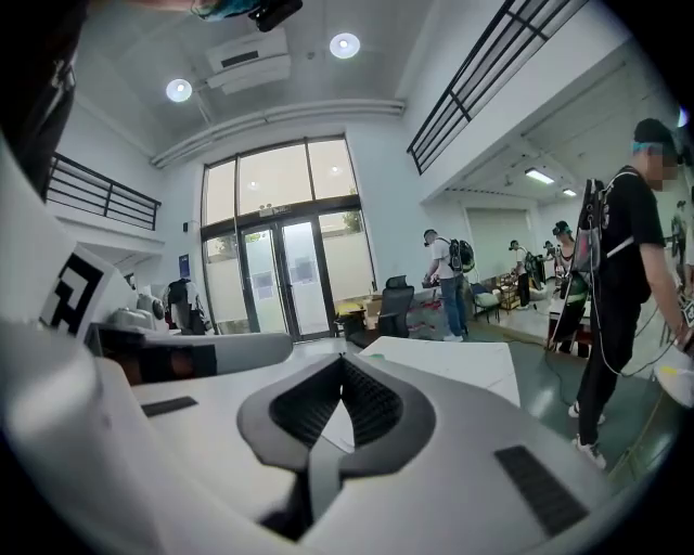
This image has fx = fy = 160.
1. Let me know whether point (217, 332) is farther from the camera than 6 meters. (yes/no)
no
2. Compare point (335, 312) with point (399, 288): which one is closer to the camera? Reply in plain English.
Between point (335, 312) and point (399, 288), the lens is nearest to point (399, 288).
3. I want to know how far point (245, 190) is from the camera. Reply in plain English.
Point (245, 190) sits 3.01 meters from the camera.
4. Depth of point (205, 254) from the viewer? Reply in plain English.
Seen from the camera, point (205, 254) lies at a depth of 2.91 meters.
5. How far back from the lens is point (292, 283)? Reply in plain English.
The distance between the lens and point (292, 283) is 3.09 meters.
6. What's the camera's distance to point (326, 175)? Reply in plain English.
The picture puts point (326, 175) at a depth of 3.18 meters.
